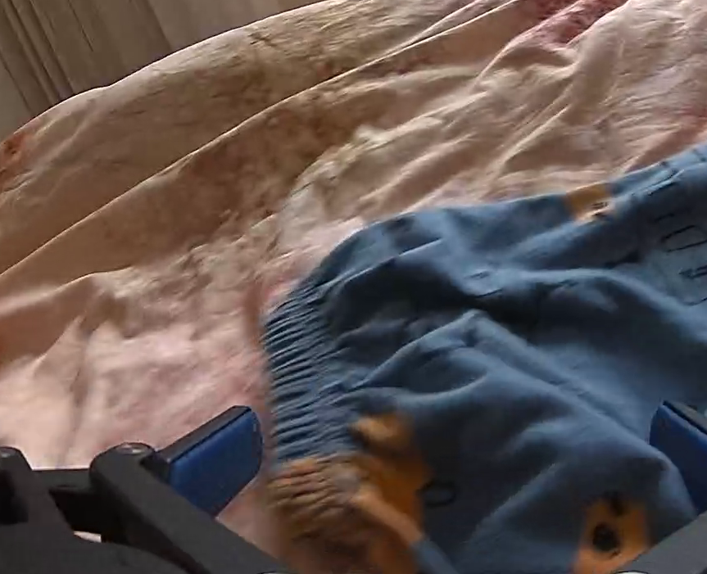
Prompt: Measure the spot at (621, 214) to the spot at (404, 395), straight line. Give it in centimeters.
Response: 9.6

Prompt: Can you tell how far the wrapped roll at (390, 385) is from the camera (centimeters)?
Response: No wrapped roll in this image.

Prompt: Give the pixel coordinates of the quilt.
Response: (187, 223)

